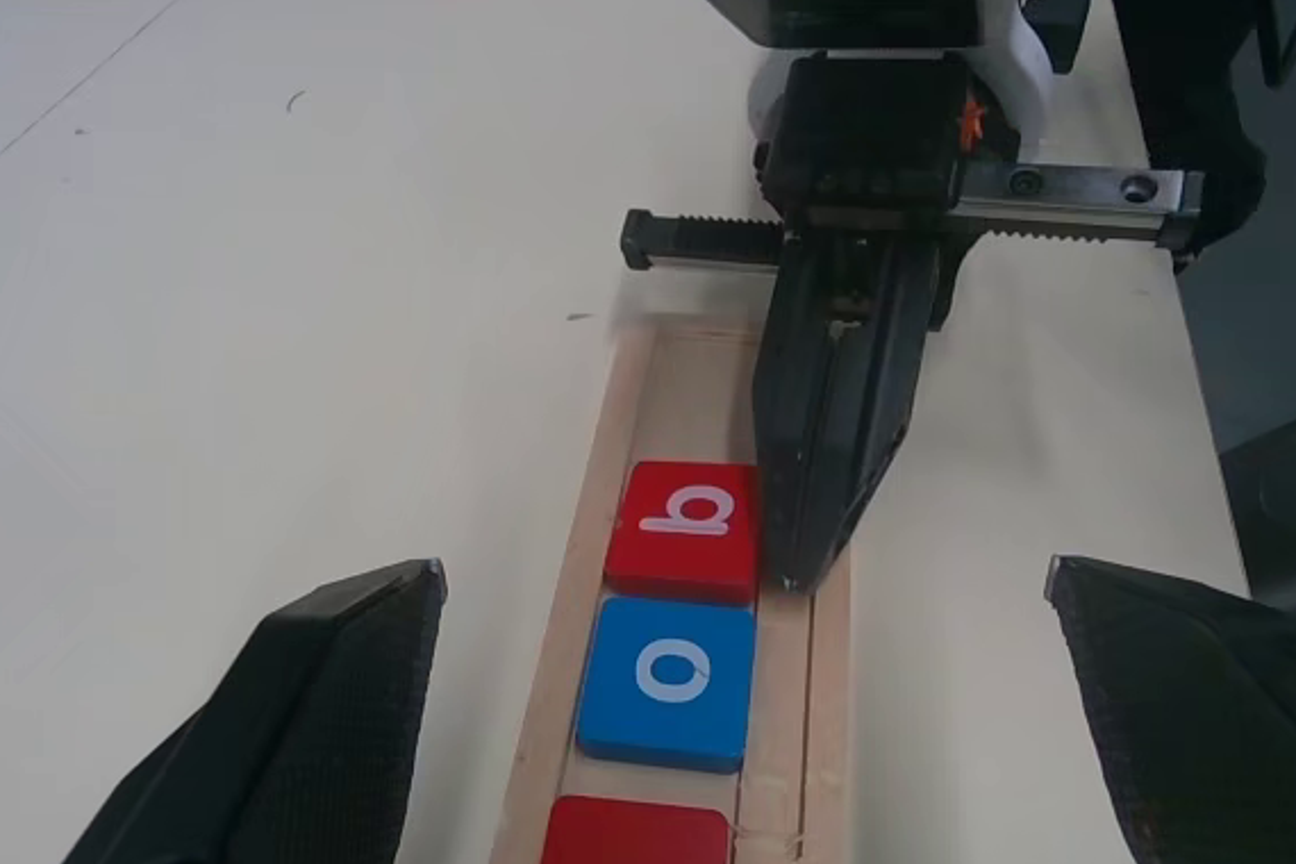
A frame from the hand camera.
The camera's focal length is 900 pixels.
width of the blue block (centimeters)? Around 3.0 cm.
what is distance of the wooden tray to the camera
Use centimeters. Around 20.9 cm.
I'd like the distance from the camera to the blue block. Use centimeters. Around 16.1 cm.
